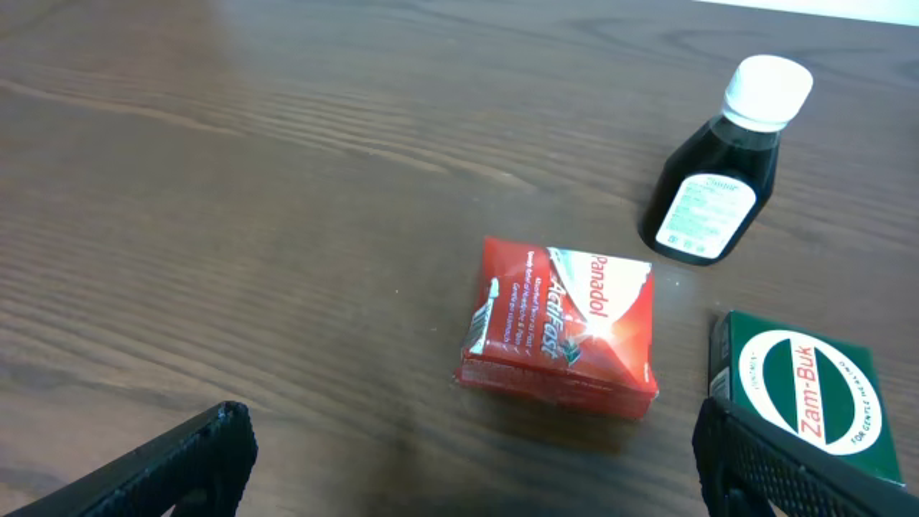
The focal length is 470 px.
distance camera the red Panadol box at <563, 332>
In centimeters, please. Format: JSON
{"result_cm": 20.4}

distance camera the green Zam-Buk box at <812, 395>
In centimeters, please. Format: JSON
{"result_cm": 19.5}

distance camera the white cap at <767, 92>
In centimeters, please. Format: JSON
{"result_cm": 19.7}

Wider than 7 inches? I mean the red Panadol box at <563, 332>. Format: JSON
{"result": false}

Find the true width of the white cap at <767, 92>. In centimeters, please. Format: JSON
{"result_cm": 3.0}

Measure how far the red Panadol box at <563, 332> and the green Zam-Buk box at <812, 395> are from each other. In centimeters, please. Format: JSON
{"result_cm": 10.7}

